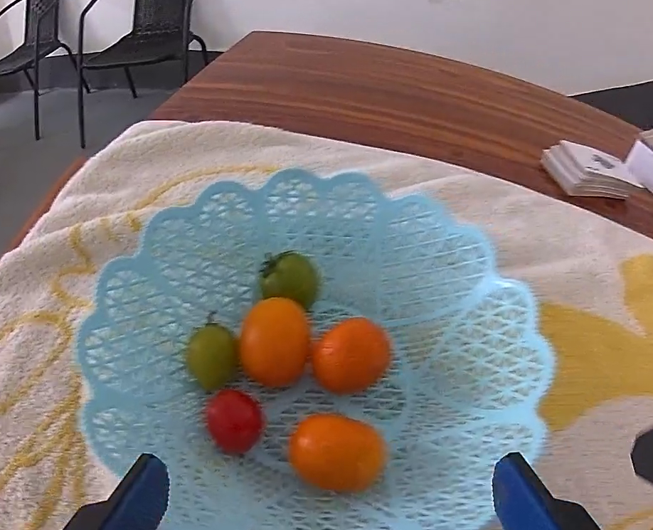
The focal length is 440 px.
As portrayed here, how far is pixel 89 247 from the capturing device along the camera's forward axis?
26.4 cm

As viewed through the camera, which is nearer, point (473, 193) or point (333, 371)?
point (333, 371)

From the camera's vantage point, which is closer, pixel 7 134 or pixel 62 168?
pixel 62 168

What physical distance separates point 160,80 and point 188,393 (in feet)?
7.625

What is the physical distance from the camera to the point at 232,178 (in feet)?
1.117

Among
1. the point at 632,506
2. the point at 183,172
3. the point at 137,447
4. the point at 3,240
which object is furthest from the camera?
the point at 3,240

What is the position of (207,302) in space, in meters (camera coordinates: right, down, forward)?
(-0.066, 0.020, 0.236)

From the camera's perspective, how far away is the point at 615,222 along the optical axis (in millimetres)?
371

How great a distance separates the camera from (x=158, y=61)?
1575mm

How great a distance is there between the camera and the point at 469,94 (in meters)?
0.528

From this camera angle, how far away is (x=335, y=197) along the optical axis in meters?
0.261

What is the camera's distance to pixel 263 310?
0.207m

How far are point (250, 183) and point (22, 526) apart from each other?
0.281 meters

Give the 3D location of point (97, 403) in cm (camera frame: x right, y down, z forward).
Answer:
(-9.3, 5.3, 15.3)

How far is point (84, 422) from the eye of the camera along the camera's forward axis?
138 millimetres

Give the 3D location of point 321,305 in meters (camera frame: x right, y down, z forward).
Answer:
(-0.003, 0.024, 0.255)

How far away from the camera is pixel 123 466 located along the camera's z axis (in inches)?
5.36

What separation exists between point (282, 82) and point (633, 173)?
45.0cm

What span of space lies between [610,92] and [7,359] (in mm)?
2115

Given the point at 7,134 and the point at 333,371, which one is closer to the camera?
the point at 333,371

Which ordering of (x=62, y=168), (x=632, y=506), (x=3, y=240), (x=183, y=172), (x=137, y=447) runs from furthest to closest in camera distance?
1. (x=62, y=168)
2. (x=3, y=240)
3. (x=183, y=172)
4. (x=632, y=506)
5. (x=137, y=447)

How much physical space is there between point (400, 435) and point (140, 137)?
1.059 ft

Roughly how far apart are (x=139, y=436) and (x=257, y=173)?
236 mm
